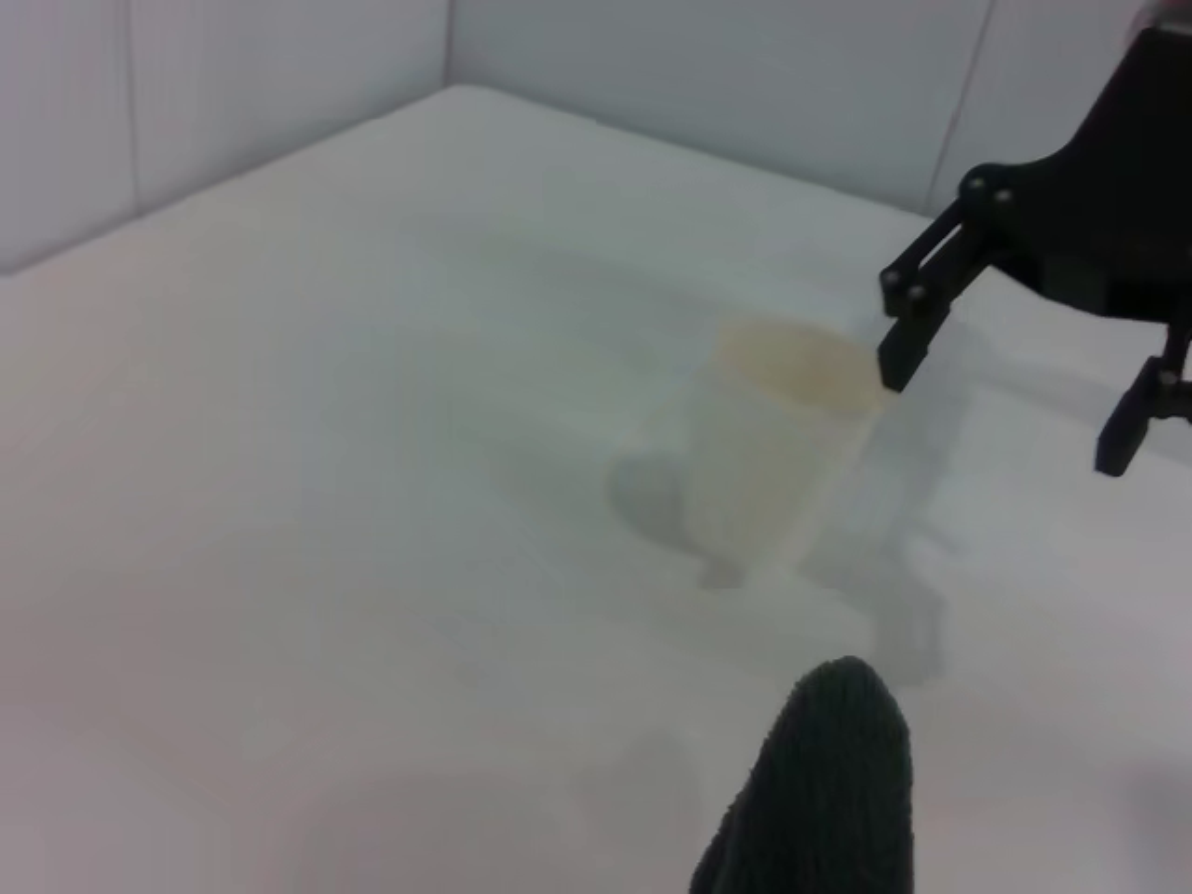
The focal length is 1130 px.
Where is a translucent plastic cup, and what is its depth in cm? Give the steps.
Position in the image: (785, 464)
Endpoints: (710, 555), (822, 330)
Apparent size = √((822 - 710)² + (555 - 330)²) = 251 px
True size ≈ 9.7 cm
Distance = focal length × true size / apparent size = 1130 × 9.7 / 251 = 43.7 cm
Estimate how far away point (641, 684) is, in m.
0.368
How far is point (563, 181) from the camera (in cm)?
75.4
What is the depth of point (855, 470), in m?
0.509
